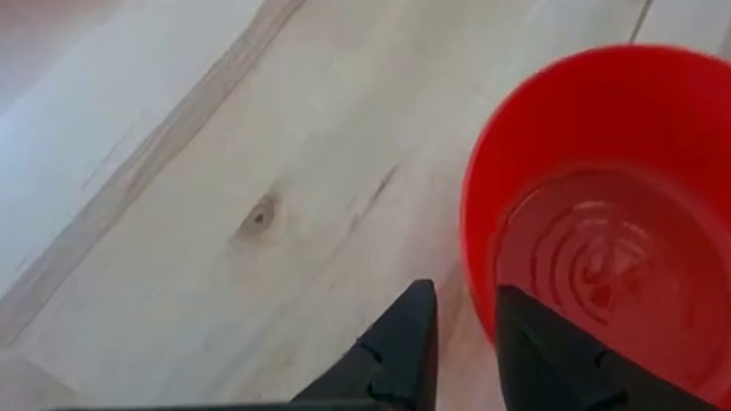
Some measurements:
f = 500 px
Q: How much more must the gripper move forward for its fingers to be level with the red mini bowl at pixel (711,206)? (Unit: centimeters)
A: 6.7 cm.
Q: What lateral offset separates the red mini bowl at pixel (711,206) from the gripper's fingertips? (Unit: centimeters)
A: 8.8 cm right, roughly.
